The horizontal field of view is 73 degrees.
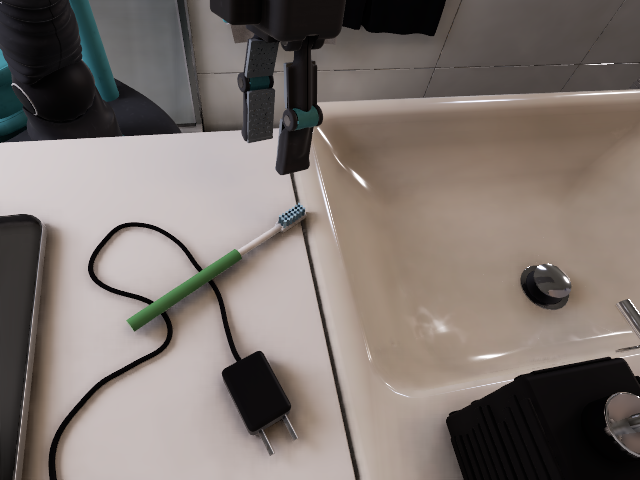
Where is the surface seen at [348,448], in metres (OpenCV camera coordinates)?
(0.021, 0.153, 0.318)

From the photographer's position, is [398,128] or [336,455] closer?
[336,455]

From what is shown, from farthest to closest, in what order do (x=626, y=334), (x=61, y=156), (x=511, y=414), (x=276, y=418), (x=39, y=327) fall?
1. (x=626, y=334)
2. (x=61, y=156)
3. (x=39, y=327)
4. (x=276, y=418)
5. (x=511, y=414)

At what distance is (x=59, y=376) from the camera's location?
0.321 m

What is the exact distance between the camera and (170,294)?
34.9 centimetres

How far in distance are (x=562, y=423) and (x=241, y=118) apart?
148.1cm

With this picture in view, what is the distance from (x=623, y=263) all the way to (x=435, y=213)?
9.94 inches

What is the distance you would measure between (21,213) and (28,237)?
0.030 metres

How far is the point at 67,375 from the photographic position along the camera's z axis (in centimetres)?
32.2

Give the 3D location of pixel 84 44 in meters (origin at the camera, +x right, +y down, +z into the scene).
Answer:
(-0.477, -0.396, 0.878)

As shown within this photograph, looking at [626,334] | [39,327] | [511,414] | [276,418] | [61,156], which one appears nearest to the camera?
[511,414]

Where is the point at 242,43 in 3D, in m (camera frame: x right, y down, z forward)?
(-0.233, -0.592, 1.306)

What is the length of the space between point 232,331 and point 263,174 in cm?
17.1

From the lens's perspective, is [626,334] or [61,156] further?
[626,334]

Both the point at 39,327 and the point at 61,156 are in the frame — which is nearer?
the point at 39,327

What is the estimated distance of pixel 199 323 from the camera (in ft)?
1.167

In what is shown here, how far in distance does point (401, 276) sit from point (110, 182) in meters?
0.319

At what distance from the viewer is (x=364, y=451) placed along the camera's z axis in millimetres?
315

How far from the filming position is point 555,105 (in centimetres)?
57.1

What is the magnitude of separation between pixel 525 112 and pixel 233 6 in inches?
17.58

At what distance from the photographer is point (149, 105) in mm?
1012

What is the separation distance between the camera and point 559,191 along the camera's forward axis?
0.612 meters

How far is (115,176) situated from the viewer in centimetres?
42.6
